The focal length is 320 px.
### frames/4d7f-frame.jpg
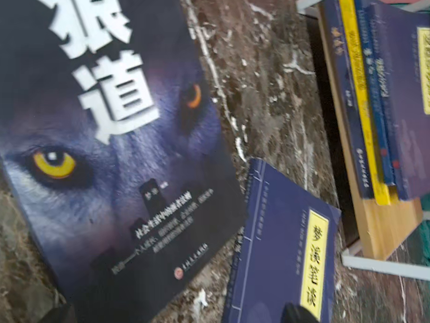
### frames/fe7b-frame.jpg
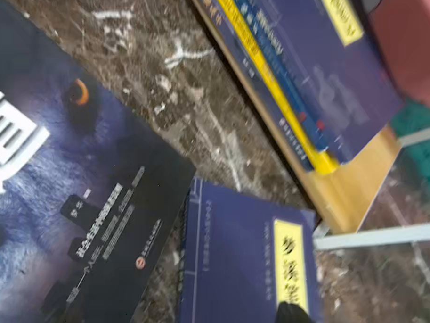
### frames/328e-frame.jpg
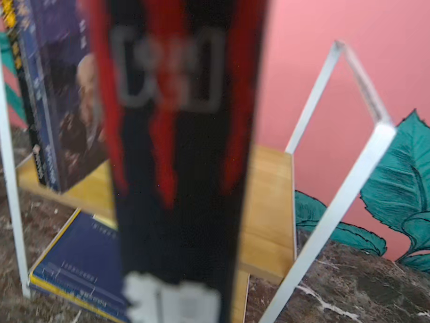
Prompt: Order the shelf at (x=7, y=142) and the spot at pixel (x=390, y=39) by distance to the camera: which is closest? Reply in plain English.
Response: Looking at the shelf at (x=7, y=142) and the spot at pixel (x=390, y=39), the camera sits closer to the shelf at (x=7, y=142).

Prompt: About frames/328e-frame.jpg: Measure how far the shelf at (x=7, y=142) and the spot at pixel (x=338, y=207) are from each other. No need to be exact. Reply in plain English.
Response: Measured in 3D, the distance from the shelf at (x=7, y=142) to the spot at pixel (x=338, y=207) is 0.28 m.

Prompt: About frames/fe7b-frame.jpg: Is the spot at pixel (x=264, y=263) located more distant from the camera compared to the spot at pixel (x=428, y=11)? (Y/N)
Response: N

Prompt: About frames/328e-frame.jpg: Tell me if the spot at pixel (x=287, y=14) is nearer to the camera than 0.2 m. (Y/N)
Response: N

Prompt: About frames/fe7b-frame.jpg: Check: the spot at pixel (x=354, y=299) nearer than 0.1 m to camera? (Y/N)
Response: N

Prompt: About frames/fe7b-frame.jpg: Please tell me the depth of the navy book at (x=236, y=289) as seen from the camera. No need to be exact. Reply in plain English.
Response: The navy book at (x=236, y=289) lies at roughly 0.25 m from the camera.

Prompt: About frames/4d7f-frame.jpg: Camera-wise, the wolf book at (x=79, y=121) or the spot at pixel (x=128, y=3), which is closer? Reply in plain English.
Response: Looking at the wolf book at (x=79, y=121) and the spot at pixel (x=128, y=3), what sits nearer the lens is the wolf book at (x=79, y=121).

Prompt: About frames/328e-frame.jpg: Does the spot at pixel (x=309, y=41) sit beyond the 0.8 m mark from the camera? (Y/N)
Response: N

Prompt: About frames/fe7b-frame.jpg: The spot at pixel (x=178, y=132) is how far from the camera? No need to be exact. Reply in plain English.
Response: The spot at pixel (x=178, y=132) lies at roughly 0.27 m from the camera.

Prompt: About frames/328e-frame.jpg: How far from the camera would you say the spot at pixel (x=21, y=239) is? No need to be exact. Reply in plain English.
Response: The spot at pixel (x=21, y=239) is at a depth of 0.35 m.

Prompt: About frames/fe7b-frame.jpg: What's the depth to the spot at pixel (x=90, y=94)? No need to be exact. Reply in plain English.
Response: The spot at pixel (x=90, y=94) is at a depth of 0.21 m.

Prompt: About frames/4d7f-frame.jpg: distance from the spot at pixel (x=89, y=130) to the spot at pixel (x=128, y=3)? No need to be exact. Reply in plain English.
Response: Straight-line distance, the spot at pixel (x=89, y=130) to the spot at pixel (x=128, y=3): 0.08 m.

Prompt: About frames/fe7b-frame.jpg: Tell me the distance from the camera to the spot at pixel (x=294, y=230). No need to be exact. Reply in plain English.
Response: The camera depth at the spot at pixel (x=294, y=230) is 0.30 m.

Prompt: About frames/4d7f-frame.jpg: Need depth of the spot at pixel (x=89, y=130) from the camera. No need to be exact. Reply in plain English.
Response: Along the camera's viewing axis, the spot at pixel (x=89, y=130) is 0.17 m out.

